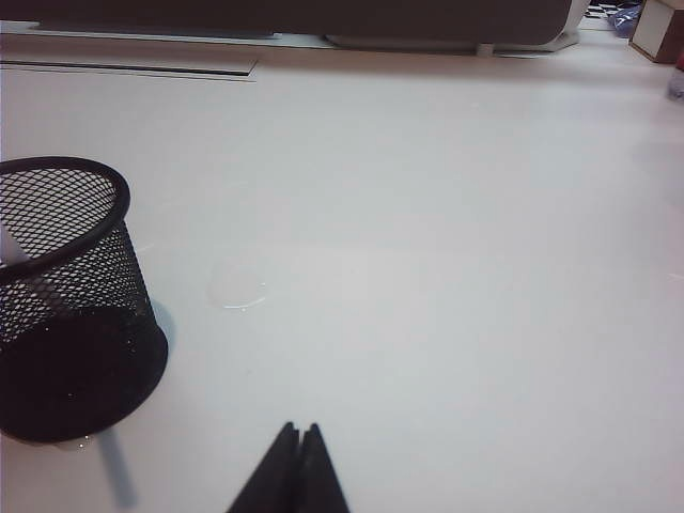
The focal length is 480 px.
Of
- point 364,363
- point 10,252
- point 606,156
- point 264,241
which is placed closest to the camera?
point 10,252

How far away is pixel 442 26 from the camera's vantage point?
0.697m

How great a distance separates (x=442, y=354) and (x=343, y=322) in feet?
0.194

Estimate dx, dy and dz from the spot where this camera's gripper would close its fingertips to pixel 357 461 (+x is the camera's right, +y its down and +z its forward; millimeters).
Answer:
(13, 54, 121)

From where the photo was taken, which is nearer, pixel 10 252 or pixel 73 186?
pixel 10 252

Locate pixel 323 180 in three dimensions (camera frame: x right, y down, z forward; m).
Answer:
(-0.021, -0.064, 0.416)

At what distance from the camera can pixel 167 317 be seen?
0.283 metres

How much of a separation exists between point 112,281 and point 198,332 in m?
0.078

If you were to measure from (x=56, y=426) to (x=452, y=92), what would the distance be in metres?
0.532

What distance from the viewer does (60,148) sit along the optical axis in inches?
17.57

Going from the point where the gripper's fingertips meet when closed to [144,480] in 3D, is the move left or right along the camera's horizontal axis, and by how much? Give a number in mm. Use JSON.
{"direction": "left", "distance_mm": 77}

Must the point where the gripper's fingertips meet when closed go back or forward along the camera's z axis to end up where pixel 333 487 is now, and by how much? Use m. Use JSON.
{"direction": "back", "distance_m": 0.017}

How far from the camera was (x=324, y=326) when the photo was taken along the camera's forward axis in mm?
281

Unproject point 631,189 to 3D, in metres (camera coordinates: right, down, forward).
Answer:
(0.243, -0.056, 0.419)

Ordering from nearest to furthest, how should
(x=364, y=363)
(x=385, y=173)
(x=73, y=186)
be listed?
(x=73, y=186) → (x=364, y=363) → (x=385, y=173)

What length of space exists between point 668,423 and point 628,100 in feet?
1.572

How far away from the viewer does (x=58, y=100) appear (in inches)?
21.00

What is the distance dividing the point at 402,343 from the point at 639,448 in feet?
0.399

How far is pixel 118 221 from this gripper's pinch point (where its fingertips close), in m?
0.136

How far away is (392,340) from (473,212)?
155mm

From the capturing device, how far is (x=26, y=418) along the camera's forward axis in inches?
8.50

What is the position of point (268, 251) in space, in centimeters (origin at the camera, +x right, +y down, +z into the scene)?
(-5.5, -0.2, 33.5)

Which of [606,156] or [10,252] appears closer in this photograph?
[10,252]

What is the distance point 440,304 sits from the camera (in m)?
0.299

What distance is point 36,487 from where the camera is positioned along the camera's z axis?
0.665 ft

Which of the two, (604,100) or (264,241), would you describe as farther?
(604,100)

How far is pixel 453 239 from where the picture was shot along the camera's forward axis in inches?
13.90
